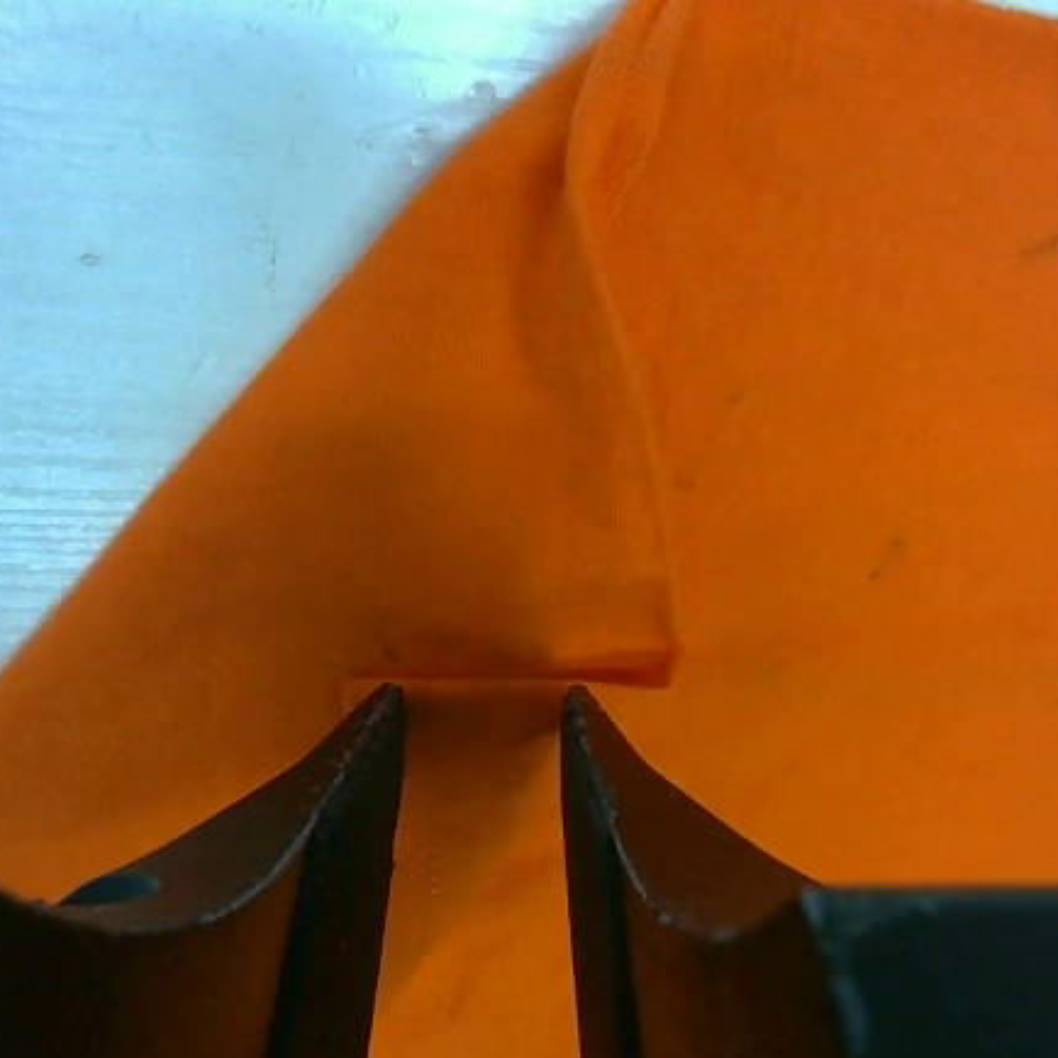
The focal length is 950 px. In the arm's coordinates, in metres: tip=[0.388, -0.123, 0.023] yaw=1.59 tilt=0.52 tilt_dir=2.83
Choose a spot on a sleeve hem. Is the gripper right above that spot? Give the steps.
Sleeve hem: at (510, 666)
Spot straight below the gripper: (463, 716)
Error right in the image ≈ 0.007 m
Error up in the image ≈ 0.008 m
Image right, in the arm's axes = (cos(yaw), sin(yaw)) = (cos(1.59), sin(1.59)) = (-0.019, 1.000)
Image up, in the arm's axes = (-sin(yaw), cos(yaw)) = (-1.000, -0.019)
Move = error right × image right + error up × image up = 0.007 × (-0.019, 1.000) + 0.008 × (-1.000, -0.019) = (-0.008, 0.007) m
Target = tip + move = (0.388, -0.123) + (-0.008, 0.007) = (0.380, -0.116) m
Length of the move = √((-0.008)² + 0.007²) = 0.011 m
Lined up (within 0.02 m)? 0.011 < 0.02, so yes
